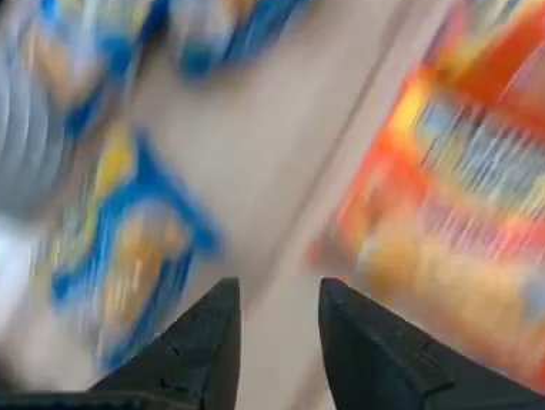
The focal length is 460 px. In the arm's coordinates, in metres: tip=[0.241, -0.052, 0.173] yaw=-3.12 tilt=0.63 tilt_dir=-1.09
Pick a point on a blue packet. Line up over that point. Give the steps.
Blue packet: at (102, 6)
Where the gripper would land: (349, 306)
Offset right in the picture: about -0.167 m
Offset up in the picture: about 0.220 m
Picture right, in the arm's axes = (cos(yaw), sin(yaw)) = (cos(-3.12), sin(-3.12)) = (-1.000, -0.022)
Picture up, in the arm's axes = (-sin(yaw), cos(yaw)) = (0.022, -1.000)
Move = offset right * picture right + offset up * picture up = -0.167 * (-1.000, -0.022) + 0.220 * (0.022, -1.000) = (0.172, -0.216) m
Goal = tip + move = (0.241, -0.052) + (0.172, -0.216) = (0.413, -0.268) m
Distance to move = sqrt(0.172^2 + (-0.216)^2) = 0.276 m
Lined up to begin with (within 0.02 m)? 0.276 >= 0.02, so no
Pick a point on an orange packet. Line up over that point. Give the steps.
Orange packet: at (480, 225)
Where the gripper would land: (349, 306)
Offset right in the picture: about 0.071 m
Offset up in the picture: about 0.040 m
Picture right, in the arm's axes = (cos(yaw), sin(yaw)) = (cos(-3.12), sin(-3.12)) = (-1.000, -0.022)
Picture up, in the arm's axes = (-sin(yaw), cos(yaw)) = (0.022, -1.000)
Move = offset right * picture right + offset up * picture up = 0.071 * (-1.000, -0.022) + 0.040 * (0.022, -1.000) = (-0.070, -0.042) m
Goal = tip + move = (0.241, -0.052) + (-0.070, -0.042) = (0.171, -0.094) m
Distance to move = sqrt((-0.070)^2 + (-0.042)^2) = 0.082 m
Lined up to begin with (within 0.02 m)? 0.082 >= 0.02, so no
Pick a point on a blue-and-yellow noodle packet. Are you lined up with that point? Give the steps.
Blue-and-yellow noodle packet: at (130, 236)
Where the gripper would land: (349, 306)
Offset right in the picture: about -0.132 m
Offset up in the picture: about 0.044 m
Picture right, in the arm's axes = (cos(yaw), sin(yaw)) = (cos(-3.12), sin(-3.12)) = (-1.000, -0.022)
Picture up, in the arm's axes = (-sin(yaw), cos(yaw)) = (0.022, -1.000)
Move = offset right * picture right + offset up * picture up = -0.132 * (-1.000, -0.022) + 0.044 * (0.022, -1.000) = (0.133, -0.041) m
Goal = tip + move = (0.241, -0.052) + (0.133, -0.041) = (0.374, -0.093) m
Distance to move = sqrt(0.133^2 + (-0.041)^2) = 0.139 m
Lined up (within 0.02 m)? 0.139 >= 0.02, so no
